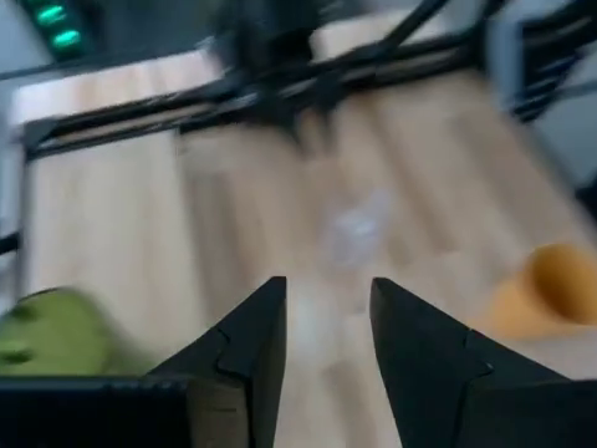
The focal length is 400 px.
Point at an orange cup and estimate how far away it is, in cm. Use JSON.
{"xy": [557, 299], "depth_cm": 41.9}
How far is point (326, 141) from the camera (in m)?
0.63
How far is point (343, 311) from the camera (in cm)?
49.8
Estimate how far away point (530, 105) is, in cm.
81.6
